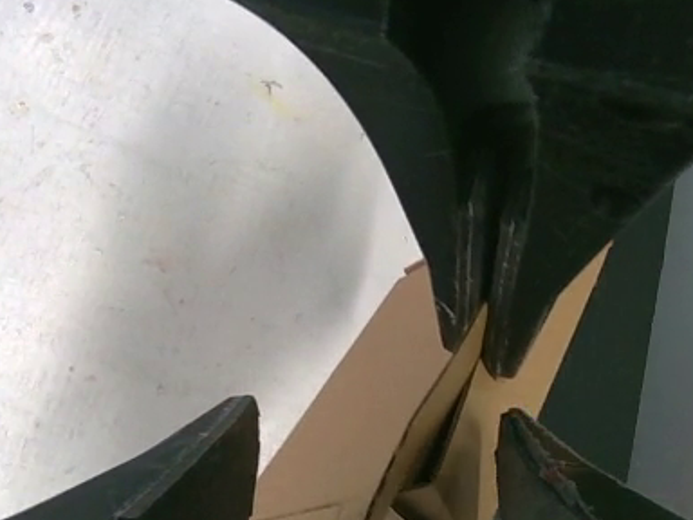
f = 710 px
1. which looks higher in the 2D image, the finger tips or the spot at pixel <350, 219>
the spot at pixel <350, 219>
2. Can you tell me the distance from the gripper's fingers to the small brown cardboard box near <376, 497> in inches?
1.3
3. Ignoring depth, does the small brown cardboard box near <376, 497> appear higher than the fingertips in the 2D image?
no
